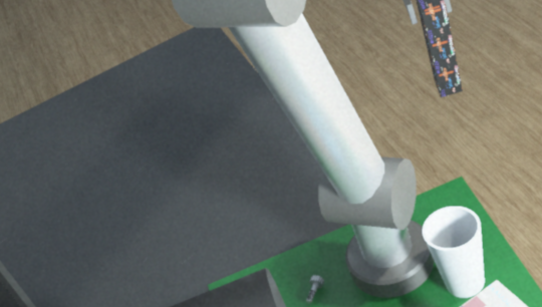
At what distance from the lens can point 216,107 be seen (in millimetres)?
1571

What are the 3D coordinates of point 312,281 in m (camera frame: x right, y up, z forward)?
(0.057, -0.174, 1.181)

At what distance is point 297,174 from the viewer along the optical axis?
137.4cm

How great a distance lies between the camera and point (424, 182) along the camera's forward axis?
97.83 inches

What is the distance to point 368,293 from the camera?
1.148 metres

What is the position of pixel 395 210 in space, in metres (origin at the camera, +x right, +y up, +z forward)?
(0.151, -0.069, 1.042)

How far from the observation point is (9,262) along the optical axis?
4.697ft

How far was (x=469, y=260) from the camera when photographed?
3.437 feet

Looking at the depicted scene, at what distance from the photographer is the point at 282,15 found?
0.761 meters

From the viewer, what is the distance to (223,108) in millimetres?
1563

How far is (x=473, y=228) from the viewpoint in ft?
3.526

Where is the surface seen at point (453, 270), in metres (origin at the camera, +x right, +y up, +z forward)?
(0.225, -0.144, 1.060)

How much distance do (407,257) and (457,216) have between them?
96 mm
